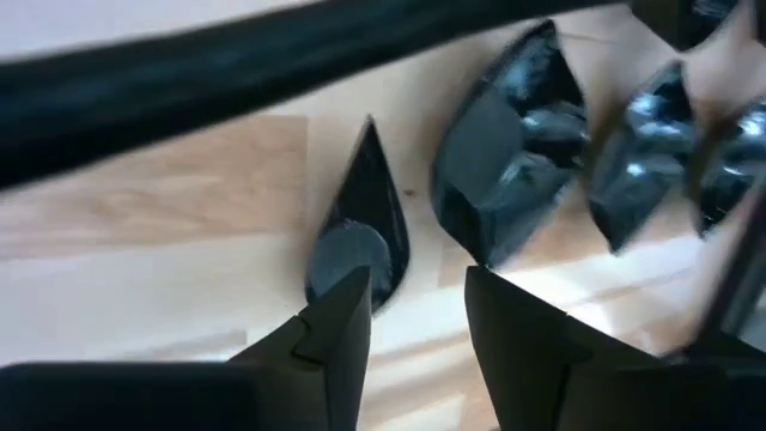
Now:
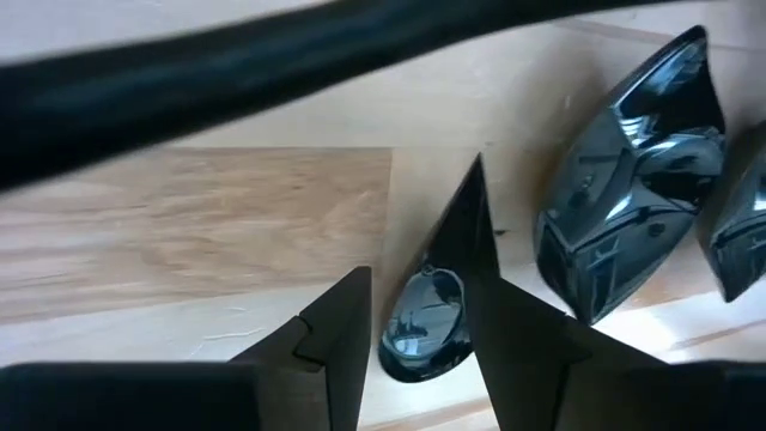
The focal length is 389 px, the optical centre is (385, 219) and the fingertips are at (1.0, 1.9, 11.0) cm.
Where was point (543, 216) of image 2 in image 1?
[443, 178]
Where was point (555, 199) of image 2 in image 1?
[452, 164]
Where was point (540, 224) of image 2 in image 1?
[440, 185]
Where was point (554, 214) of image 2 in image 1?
[453, 177]
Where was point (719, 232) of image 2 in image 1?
[599, 194]
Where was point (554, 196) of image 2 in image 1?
[450, 162]
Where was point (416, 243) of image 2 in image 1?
[329, 198]
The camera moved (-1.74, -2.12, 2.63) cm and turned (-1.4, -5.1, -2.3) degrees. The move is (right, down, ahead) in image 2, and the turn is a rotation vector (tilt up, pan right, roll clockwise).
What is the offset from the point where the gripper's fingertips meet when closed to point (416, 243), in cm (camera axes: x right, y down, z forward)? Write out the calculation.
In image 1: (329, 198)
Lens distortion: small
With the camera's turn undone = (329, 198) rotated by (1.4, 5.1, 2.3) degrees = (365, 187)
Disparity in y = 187 - 243 = -56 px
Pixels from centre = 187 - 219 = -32 px
Depth = (focal length * move down - pixels from centre * move ahead) / disparity = (389 * (-2.12) - (-32) * 2.63) / (-56) = (-824.68 - (-84.16)) / (-56) = -740.52 / (-56) = 13.2 cm
Right of the camera = (x - centre x) * depth / focal length = (416 - 385) * 13.2 / 389 = 1.1 cm
Down from the camera = (y - centre y) * depth / focal length = (243 - 219) * 13.2 / 389 = 0.8 cm
Offset = (right, down, depth) - fingertips = (1.1, 0.8, 13.2) - (1.0, 1.9, 11.0) = (0.1, -1.1, 2.2) cm
Would the fingertips close on that exact spot? no
